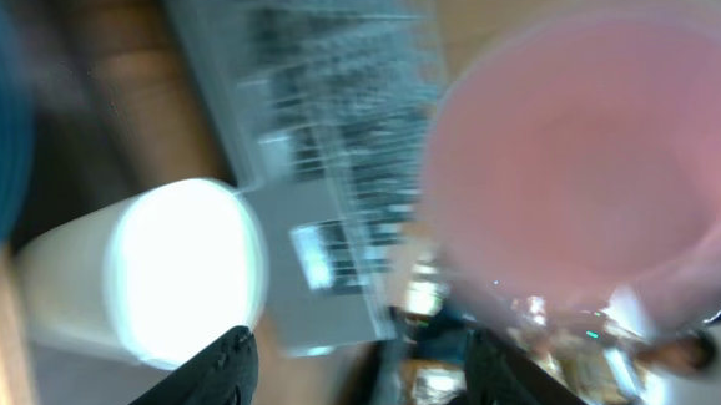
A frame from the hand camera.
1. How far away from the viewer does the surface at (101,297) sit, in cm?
14.6 centimeters
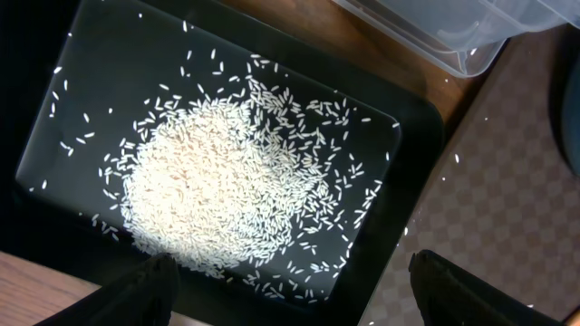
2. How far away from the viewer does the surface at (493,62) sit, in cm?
22.4 centimeters
